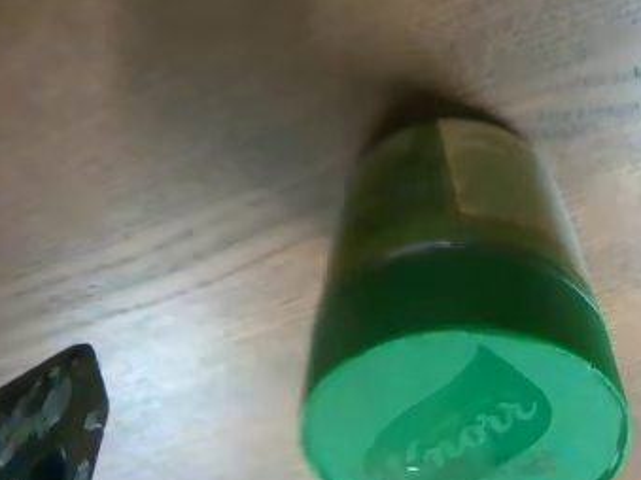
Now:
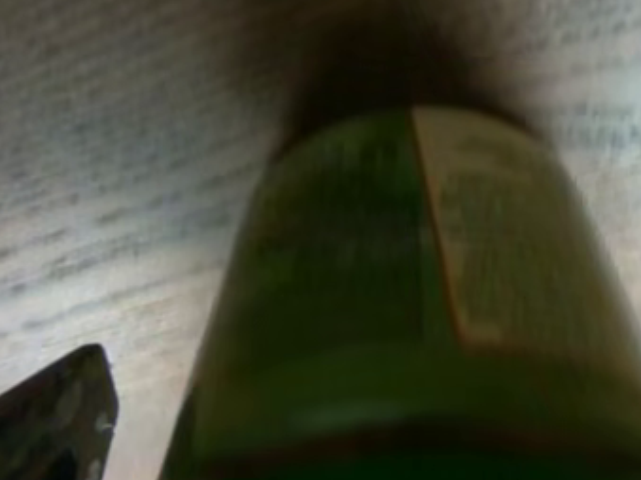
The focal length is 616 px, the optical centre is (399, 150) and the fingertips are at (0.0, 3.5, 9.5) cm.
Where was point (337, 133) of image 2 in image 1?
[397, 136]
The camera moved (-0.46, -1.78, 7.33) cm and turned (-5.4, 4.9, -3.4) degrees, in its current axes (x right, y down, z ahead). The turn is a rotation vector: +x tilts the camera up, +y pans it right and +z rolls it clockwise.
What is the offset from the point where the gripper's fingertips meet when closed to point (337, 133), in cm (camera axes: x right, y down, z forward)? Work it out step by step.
Match in image 1: (397, 136)
Lens distortion: small
With the camera's turn undone = (397, 136) rotated by (5.4, -4.9, 3.4) degrees = (347, 76)
Parallax in y = 76 − 133 = -57 px
Pixels from centre = 76 − 150 = -74 px
Depth = (focal length × move down − pixels from centre × move ahead) / parallax = (616 × (-1.78) − (-74) × 7.33) / (-57) = (-1096.48 − (-542.42)) / (-57) = -554.06 / (-57) = 9.7 cm
Right of the camera = (x − centre x) × depth / focal length = (337 − 399) × 9.7 / 616 = -1.0 cm
Down from the camera = (y − centre y) × depth / focal length = (133 − 150) × 9.7 / 616 = -0.3 cm
Offset = (right, down, depth) − fingertips = (-1.0, -0.3, 9.7) − (0.0, 3.5, 9.5) = (-1.0, -3.8, 0.2) cm
Between the fingers? no
